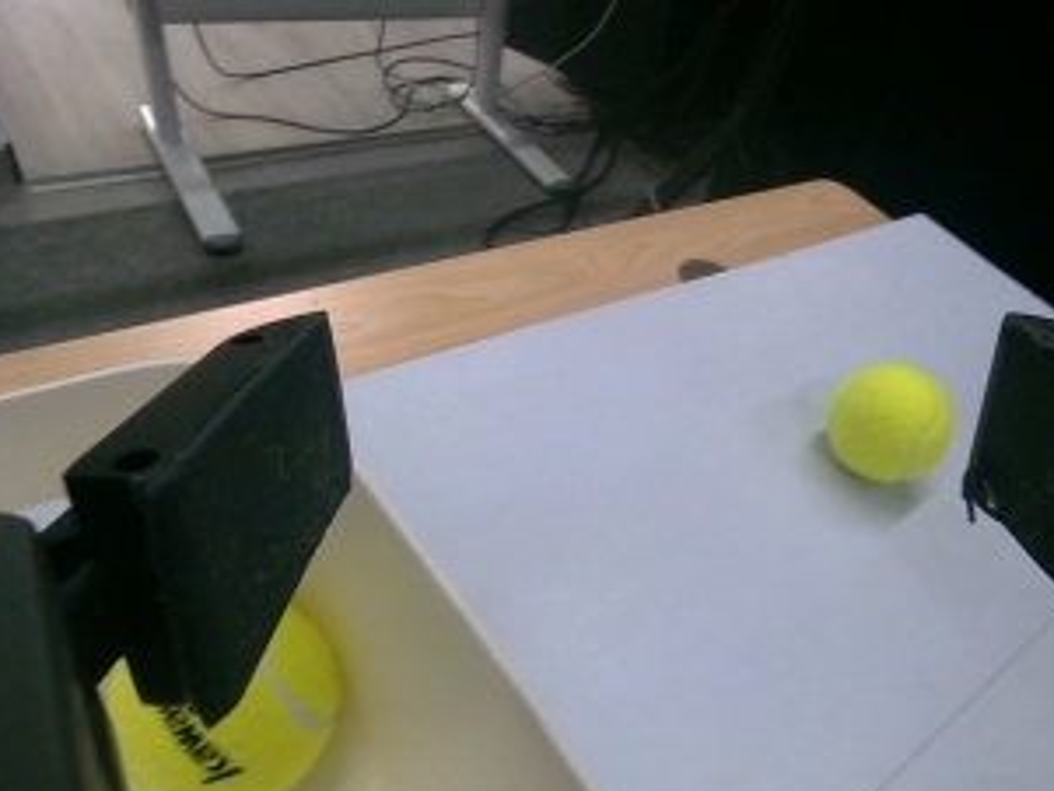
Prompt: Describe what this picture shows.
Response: Between two black gripper fingers, a yellow-green tennis ball sits on a white surface on a table, with another ball in a cream-coloured container at the lower left and table legs and tangled cables in the background.

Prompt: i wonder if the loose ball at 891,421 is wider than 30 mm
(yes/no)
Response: yes

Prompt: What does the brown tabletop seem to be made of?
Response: Wood or a wood-look laminate

